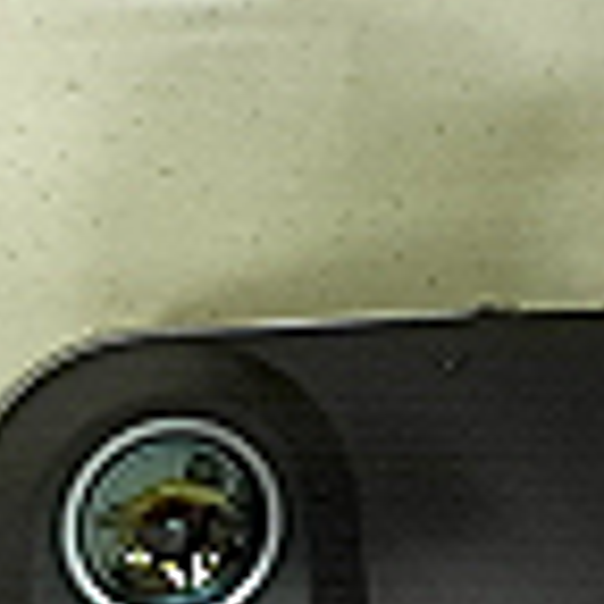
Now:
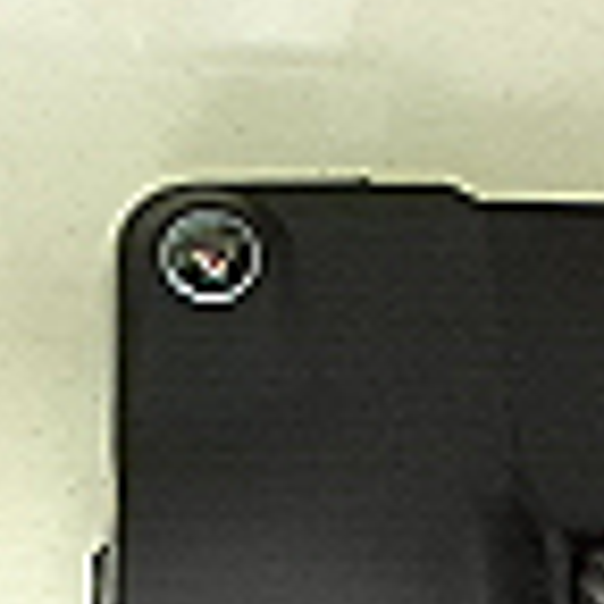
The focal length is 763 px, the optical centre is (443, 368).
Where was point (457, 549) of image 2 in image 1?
out of view
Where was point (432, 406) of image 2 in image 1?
out of view
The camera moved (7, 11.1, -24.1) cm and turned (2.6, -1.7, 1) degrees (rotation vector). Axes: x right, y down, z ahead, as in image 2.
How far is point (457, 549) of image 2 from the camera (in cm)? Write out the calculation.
Match in image 1: out of view, so can't triangulate
Depth: about 42.3 cm
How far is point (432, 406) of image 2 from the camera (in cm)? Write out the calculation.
Match in image 1: out of view, so can't triangulate
Depth: about 44.8 cm
